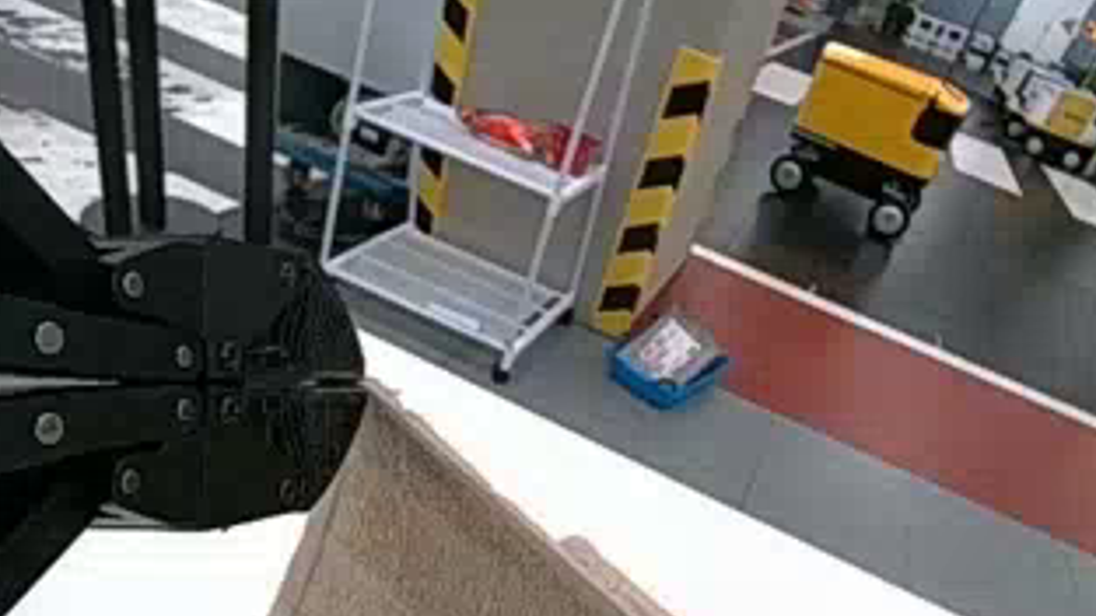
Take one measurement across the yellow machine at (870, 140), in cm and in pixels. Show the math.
Physical size: about 69.4 cm
Edges: (802, 109), (935, 171)
Size in pixels = sqrt((935 - 802)^2 + (171 - 109)^2) = 147 px
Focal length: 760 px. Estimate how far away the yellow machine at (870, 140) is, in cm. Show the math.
Distance from the camera = focal length * physical size / size in pixels = 760 * 69.4 / 147 = 358.8 cm
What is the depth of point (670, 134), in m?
1.886
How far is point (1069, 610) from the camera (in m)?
1.771
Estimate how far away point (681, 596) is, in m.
0.372
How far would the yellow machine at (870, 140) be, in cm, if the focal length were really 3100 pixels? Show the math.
Distance from the camera = focal length * physical size / size in pixels = 3100 * 69.4 / 147 = 1463.5 cm
